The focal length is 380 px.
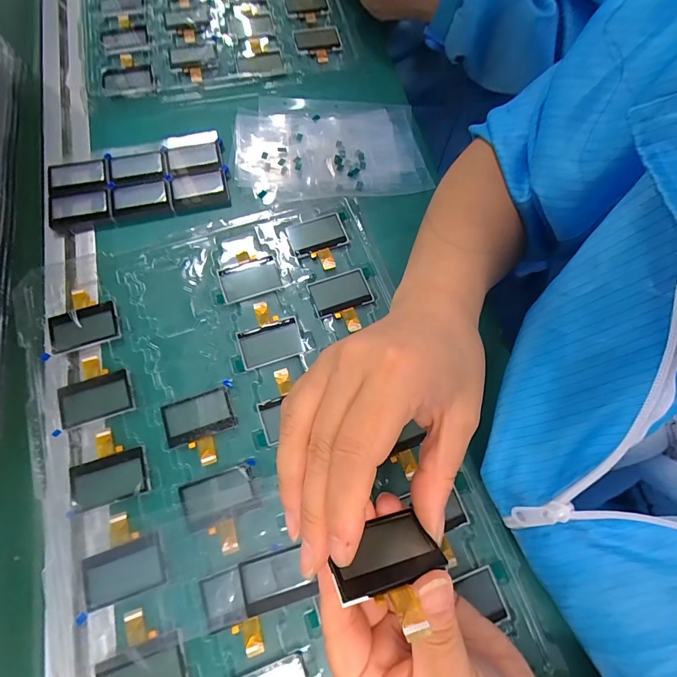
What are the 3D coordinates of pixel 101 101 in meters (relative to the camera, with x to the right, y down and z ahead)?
(-0.218, -0.217, 0.351)

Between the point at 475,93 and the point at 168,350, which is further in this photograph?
the point at 475,93

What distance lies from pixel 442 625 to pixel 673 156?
0.221m

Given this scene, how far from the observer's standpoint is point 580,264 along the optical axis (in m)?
0.204

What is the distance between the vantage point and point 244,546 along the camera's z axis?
0.779ft

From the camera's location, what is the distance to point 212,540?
0.785 ft

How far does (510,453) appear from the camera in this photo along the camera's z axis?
0.229 metres

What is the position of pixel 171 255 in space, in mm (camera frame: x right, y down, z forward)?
(-134, -67, 306)

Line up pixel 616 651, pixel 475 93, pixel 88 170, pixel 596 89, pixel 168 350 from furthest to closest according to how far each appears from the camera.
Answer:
pixel 475 93 > pixel 88 170 > pixel 168 350 > pixel 596 89 > pixel 616 651

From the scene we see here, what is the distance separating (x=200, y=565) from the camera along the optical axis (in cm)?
23.4

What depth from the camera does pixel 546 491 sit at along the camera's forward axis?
202 mm

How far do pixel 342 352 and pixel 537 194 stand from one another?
16.3 cm

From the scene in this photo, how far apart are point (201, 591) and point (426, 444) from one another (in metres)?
0.170

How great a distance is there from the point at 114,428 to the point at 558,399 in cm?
28.4

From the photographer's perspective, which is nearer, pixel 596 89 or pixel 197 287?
pixel 596 89

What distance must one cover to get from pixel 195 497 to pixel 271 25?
44.2 cm

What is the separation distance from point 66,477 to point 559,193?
0.352 meters

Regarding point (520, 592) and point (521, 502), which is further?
point (520, 592)

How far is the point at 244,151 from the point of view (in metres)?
0.335

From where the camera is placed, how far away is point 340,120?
35.5 centimetres

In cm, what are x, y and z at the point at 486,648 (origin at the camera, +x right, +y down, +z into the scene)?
(7.1, 15.0, 18.2)

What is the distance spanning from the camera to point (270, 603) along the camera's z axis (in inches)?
8.86

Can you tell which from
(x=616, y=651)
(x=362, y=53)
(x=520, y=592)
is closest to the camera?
(x=616, y=651)
